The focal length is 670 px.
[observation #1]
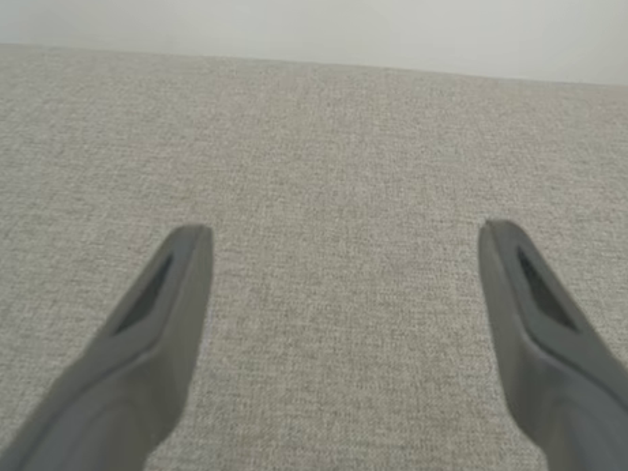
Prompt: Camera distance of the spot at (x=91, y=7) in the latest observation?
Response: About 53.2 centimetres

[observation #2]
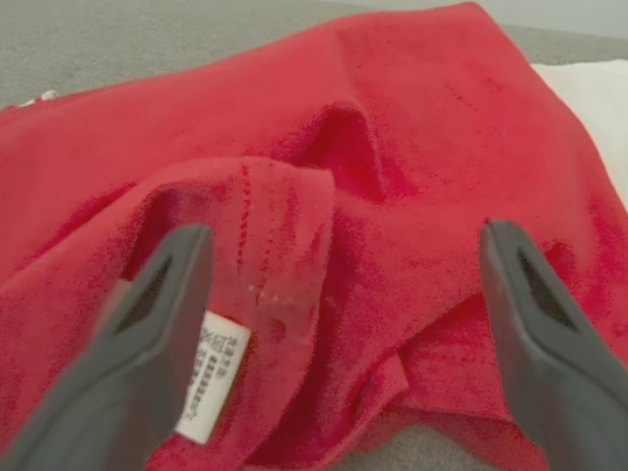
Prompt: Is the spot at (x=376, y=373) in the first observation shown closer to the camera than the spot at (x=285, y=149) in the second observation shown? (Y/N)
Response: N

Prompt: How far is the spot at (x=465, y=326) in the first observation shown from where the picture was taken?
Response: About 20.6 centimetres

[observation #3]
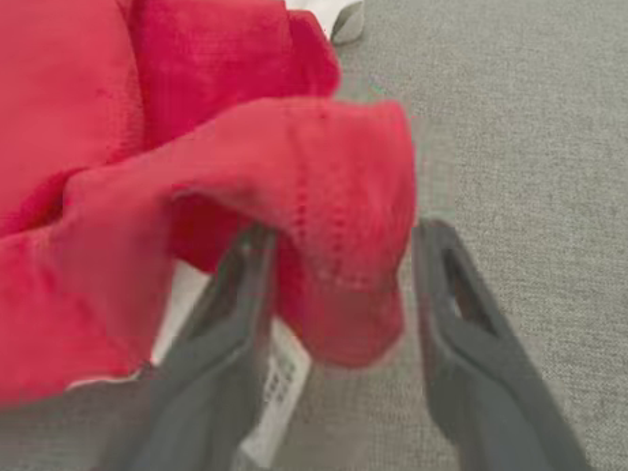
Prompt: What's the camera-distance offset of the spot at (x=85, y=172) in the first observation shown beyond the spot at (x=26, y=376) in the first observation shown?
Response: About 7.6 centimetres

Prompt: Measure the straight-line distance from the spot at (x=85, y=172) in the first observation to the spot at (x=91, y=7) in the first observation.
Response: About 32.0 centimetres

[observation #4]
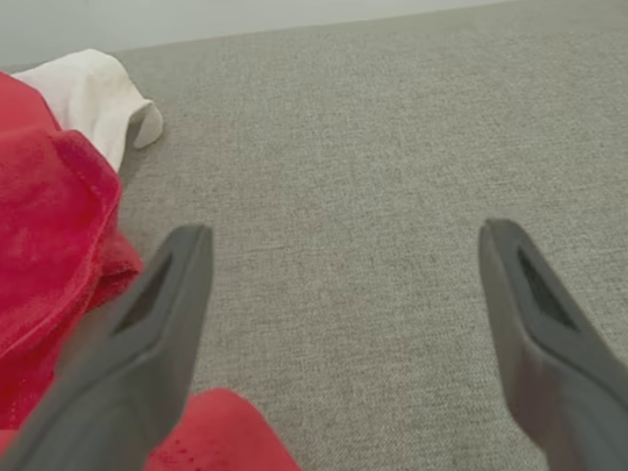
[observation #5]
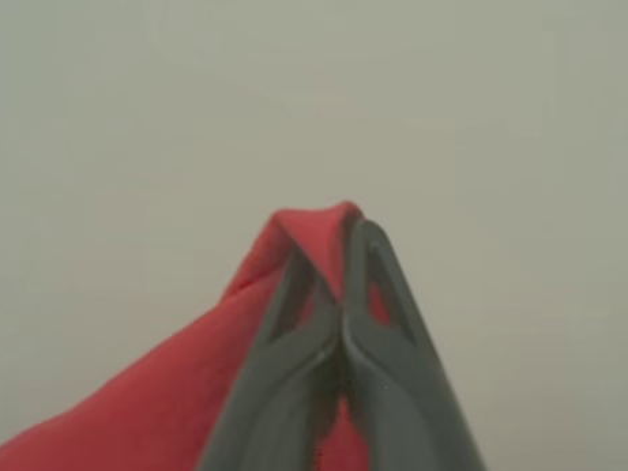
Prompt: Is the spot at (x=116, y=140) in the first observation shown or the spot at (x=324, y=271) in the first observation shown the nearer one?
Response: The spot at (x=324, y=271) in the first observation shown

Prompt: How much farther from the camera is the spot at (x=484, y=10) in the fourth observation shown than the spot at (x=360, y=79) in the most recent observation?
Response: 9.7 centimetres

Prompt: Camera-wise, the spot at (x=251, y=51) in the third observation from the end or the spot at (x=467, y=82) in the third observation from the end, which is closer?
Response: The spot at (x=251, y=51) in the third observation from the end

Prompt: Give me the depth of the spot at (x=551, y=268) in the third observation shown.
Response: About 20.9 centimetres

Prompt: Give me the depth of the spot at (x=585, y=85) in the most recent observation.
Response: About 30.9 centimetres

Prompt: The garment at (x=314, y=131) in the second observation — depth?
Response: About 16.2 centimetres

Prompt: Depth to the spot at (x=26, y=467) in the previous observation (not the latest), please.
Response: About 7.2 centimetres

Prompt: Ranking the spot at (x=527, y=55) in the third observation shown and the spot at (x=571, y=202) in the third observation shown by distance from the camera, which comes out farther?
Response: The spot at (x=527, y=55) in the third observation shown

